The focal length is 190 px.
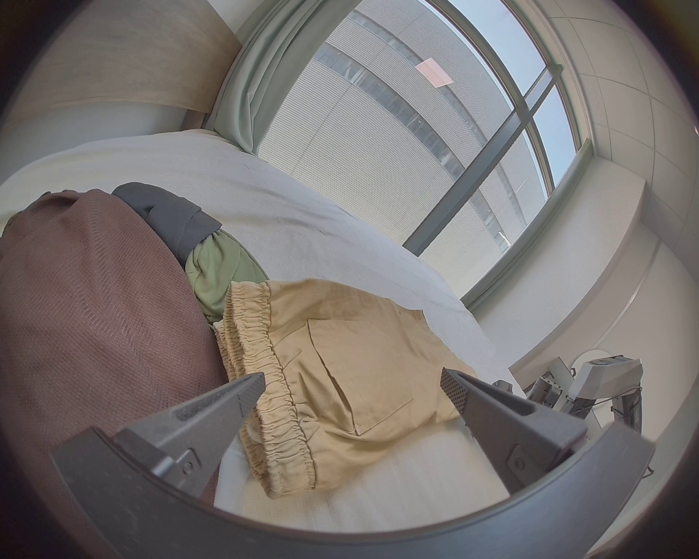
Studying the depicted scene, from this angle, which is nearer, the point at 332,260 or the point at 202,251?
the point at 202,251

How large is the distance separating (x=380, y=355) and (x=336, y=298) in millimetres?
90

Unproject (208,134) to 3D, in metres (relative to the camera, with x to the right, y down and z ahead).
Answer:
(-0.620, -0.642, 0.568)

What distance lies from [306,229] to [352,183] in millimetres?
809

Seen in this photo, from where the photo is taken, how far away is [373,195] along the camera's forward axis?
118.4 cm

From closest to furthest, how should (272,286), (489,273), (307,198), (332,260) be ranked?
(272,286) < (332,260) < (307,198) < (489,273)

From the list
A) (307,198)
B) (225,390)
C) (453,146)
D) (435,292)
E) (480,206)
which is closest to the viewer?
(225,390)

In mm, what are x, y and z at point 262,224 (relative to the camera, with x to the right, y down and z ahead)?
(-172, -110, 343)

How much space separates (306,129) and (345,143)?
235mm

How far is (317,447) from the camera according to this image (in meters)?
0.098

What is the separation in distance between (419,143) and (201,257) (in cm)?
135.9

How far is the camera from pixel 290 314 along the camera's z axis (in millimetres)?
162

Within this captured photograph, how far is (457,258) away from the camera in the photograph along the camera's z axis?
1571mm

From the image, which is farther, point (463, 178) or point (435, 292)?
point (463, 178)

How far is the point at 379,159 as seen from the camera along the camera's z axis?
1041mm

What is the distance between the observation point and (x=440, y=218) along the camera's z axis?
1.287 meters

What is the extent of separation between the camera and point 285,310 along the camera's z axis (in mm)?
159

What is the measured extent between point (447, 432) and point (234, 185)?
0.664m

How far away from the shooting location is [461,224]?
1359 mm

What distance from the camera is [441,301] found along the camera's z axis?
82.7 centimetres

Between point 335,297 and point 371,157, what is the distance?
1118 millimetres

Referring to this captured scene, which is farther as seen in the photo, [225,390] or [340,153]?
[340,153]

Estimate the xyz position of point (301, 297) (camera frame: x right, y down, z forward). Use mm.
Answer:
(-46, 17, 176)
